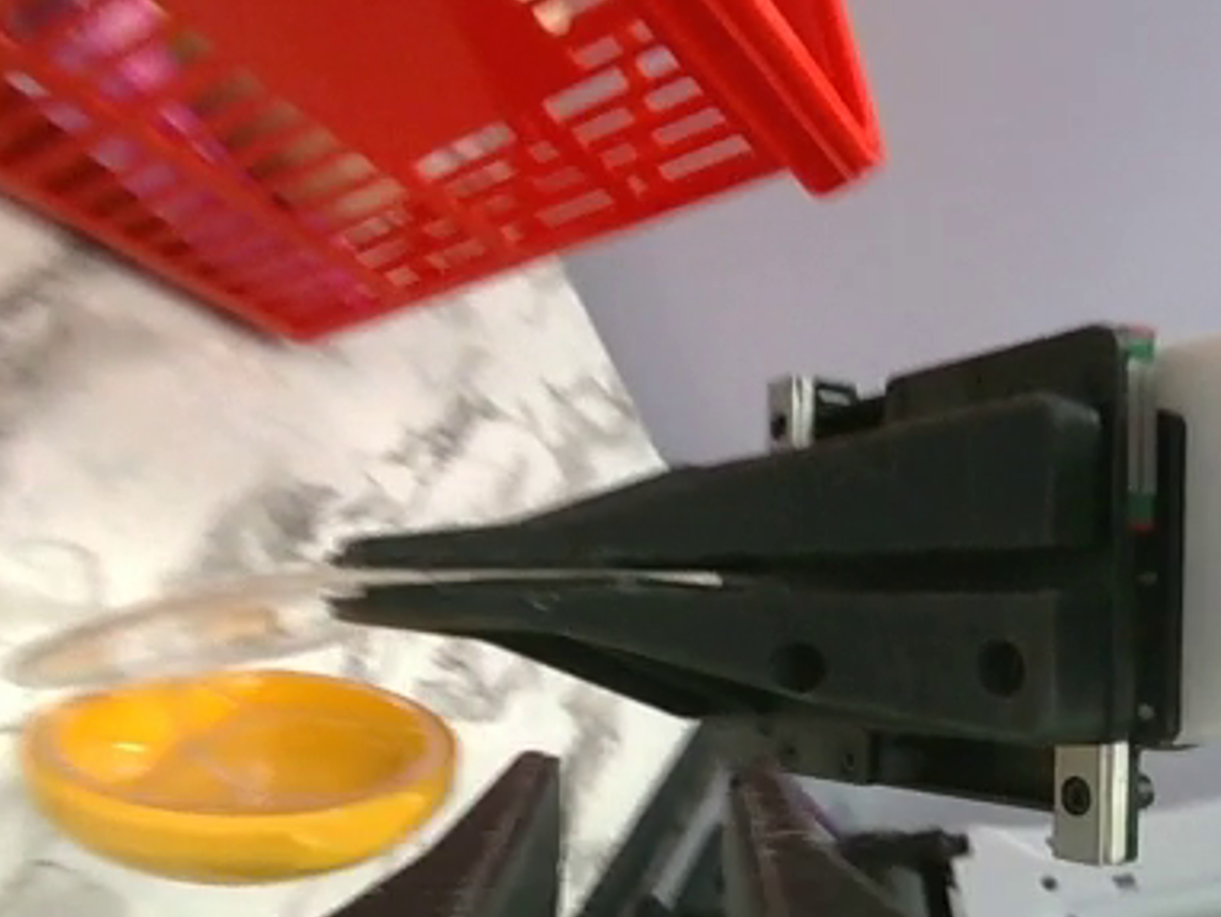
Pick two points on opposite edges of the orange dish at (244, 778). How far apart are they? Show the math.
Actual span ≈ 6.9 cm
Edge pixels: (27, 778), (455, 778)
Apparent span = 455 − 27 = 428 px
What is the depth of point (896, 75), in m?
0.691
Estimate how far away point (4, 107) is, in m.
0.358
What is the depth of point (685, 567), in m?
0.202
